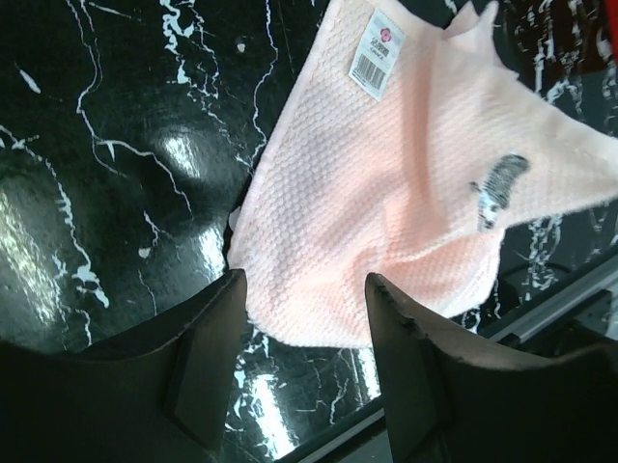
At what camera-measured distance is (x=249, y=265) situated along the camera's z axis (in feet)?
0.750

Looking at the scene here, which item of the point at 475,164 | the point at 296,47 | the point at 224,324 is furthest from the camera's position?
the point at 475,164

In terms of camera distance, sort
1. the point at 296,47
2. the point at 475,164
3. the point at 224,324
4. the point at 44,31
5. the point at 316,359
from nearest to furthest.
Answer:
the point at 224,324 < the point at 44,31 < the point at 296,47 < the point at 475,164 < the point at 316,359

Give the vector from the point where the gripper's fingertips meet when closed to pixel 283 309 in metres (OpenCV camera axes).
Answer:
(-0.015, 0.028, 0.092)

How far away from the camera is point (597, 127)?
38.7cm

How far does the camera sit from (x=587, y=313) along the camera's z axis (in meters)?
0.451

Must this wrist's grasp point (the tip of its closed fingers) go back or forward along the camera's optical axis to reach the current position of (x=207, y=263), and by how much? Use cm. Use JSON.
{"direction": "forward", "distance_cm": 7.9}

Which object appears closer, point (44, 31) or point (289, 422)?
point (44, 31)

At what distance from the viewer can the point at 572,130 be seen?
22.5 cm

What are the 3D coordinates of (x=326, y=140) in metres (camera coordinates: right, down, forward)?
(0.010, -0.060, 0.238)

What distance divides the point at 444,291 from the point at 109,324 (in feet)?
0.715

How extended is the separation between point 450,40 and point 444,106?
0.051m

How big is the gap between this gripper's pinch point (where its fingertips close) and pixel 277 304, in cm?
9.4

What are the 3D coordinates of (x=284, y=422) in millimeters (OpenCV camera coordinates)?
(-20, 144, 287)

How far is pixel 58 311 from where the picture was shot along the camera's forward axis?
0.197 m

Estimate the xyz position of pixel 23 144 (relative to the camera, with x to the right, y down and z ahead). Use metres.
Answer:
(-0.133, -0.042, 0.173)

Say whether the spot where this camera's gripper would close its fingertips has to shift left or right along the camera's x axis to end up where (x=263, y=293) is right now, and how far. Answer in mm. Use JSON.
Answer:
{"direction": "left", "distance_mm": 27}

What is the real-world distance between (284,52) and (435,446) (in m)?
0.212

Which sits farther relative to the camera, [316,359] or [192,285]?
[316,359]

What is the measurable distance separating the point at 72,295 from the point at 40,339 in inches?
1.10

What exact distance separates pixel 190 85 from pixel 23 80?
2.90 inches

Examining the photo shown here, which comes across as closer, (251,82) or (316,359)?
(251,82)

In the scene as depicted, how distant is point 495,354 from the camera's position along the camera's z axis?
0.070m

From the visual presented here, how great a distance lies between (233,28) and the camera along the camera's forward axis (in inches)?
7.99

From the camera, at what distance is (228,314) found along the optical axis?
0.121 m

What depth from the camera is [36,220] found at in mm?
183

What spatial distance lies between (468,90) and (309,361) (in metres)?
0.221
